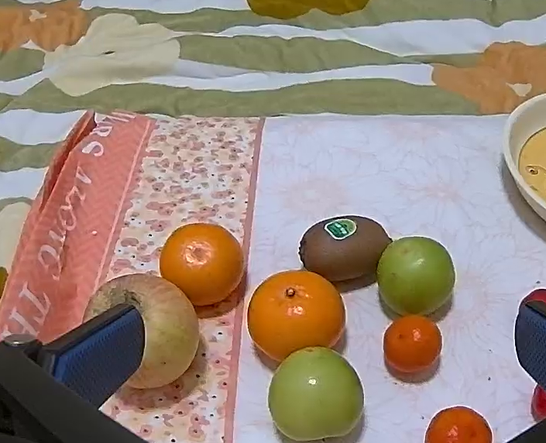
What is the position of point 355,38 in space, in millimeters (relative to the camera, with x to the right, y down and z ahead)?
(140, -317, 964)

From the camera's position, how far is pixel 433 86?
858mm

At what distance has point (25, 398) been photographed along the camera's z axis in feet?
0.261

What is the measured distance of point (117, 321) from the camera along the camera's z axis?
5.45 inches

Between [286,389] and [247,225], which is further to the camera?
[247,225]

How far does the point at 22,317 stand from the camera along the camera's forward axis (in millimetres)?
362

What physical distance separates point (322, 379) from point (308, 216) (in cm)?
17.6

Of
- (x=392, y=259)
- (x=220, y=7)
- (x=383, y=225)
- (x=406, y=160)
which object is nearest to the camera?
(x=392, y=259)

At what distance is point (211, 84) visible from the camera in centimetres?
92.9

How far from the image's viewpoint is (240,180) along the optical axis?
19.58 inches

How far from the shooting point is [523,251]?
1.363 feet

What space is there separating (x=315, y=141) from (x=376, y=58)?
46.2cm

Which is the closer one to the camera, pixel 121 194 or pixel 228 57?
pixel 121 194

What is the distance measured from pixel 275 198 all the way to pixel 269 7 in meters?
0.688

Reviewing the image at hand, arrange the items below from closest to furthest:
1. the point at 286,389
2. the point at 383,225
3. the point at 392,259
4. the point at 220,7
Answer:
the point at 286,389, the point at 392,259, the point at 383,225, the point at 220,7

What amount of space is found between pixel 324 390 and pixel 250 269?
14.3 cm

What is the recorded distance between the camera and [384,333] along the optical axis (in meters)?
0.359

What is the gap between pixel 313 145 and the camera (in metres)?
0.521

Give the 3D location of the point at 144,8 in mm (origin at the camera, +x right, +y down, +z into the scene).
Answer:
(-264, -420, 1085)

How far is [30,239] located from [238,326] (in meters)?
0.166

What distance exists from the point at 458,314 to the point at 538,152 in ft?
0.631

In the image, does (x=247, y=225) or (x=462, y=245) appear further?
(x=247, y=225)

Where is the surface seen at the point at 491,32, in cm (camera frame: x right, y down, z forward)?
(38.3, -33.2, 93.3)
